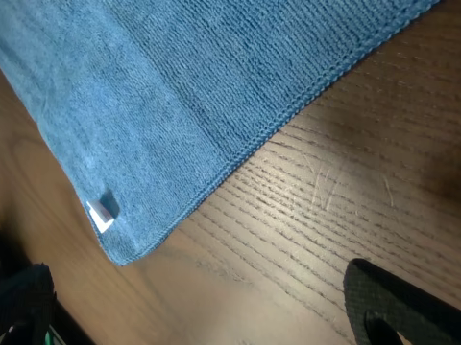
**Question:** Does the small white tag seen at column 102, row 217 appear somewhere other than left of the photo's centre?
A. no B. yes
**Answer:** A. no

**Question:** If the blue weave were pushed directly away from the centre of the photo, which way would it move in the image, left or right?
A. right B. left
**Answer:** B. left

